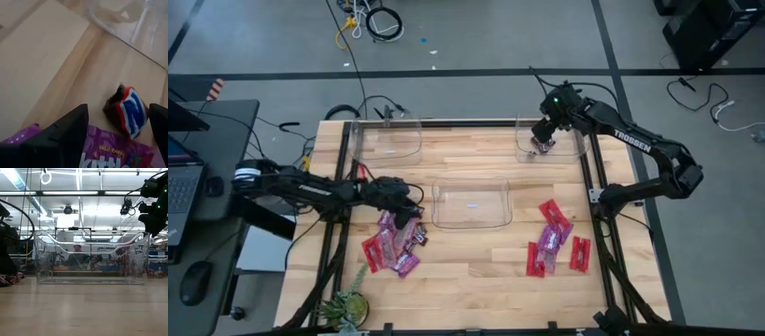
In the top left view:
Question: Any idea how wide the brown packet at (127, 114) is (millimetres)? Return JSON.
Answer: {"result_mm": 31}

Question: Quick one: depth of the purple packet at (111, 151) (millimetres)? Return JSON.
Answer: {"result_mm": 102}

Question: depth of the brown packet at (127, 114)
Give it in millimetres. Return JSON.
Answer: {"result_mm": 103}

